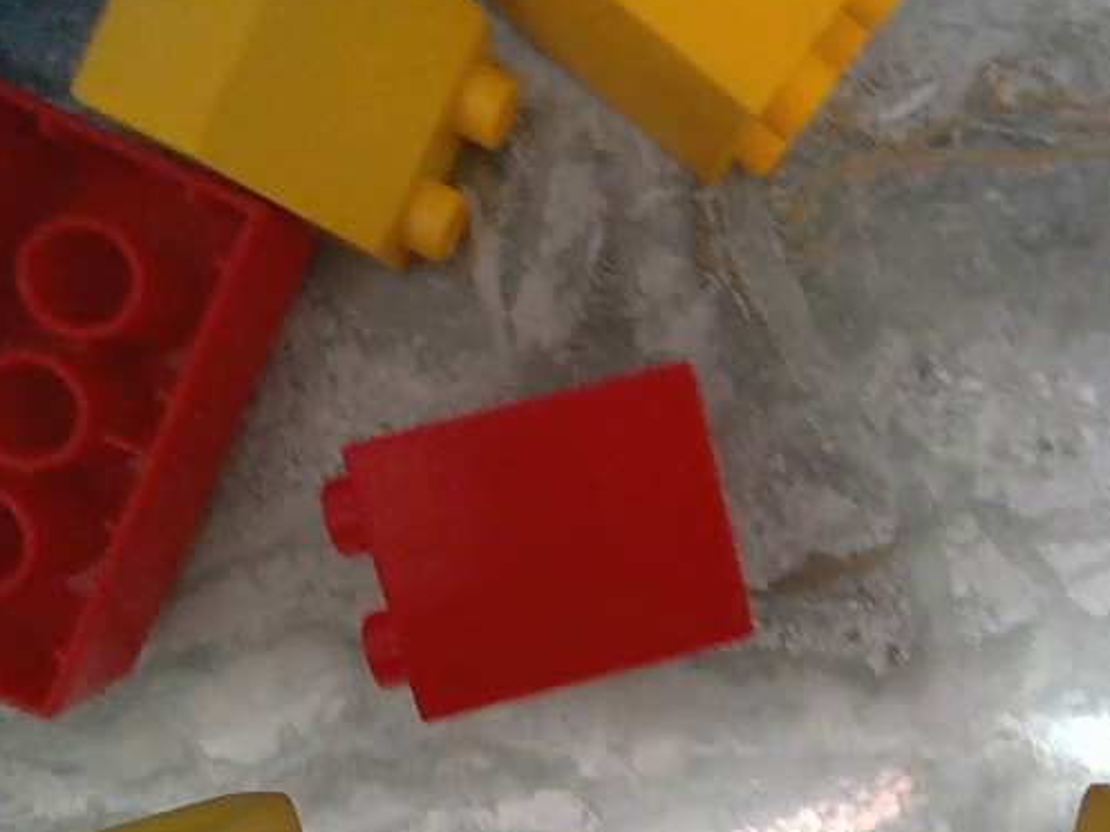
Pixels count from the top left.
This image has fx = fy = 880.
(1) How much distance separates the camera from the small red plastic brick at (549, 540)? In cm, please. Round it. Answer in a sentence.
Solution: The depth of the small red plastic brick at (549, 540) is 9 cm.
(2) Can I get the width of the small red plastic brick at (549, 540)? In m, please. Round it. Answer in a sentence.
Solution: From the image, the width of the small red plastic brick at (549, 540) is estimated at 0.04 m.
